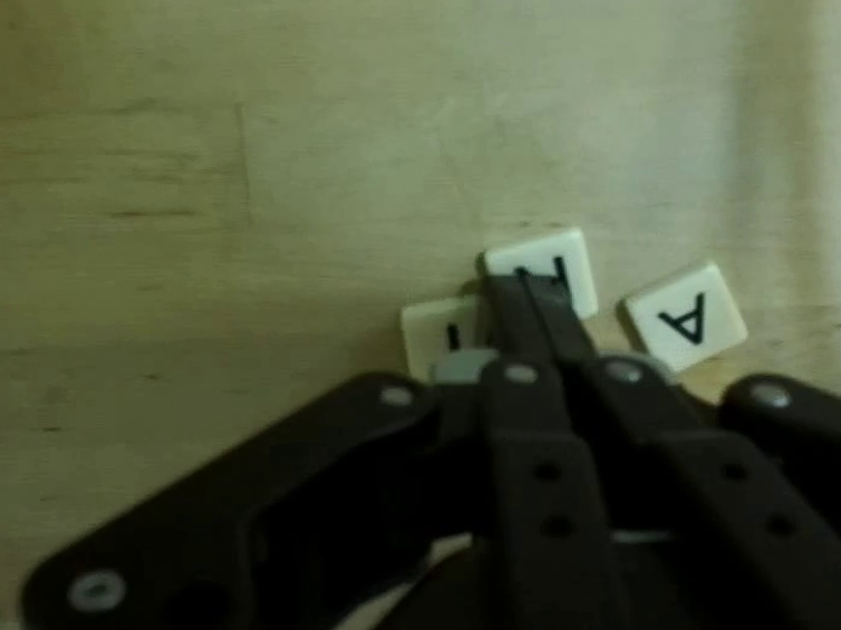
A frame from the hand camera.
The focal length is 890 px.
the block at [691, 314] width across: 2.1 cm
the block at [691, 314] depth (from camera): 17.6 cm
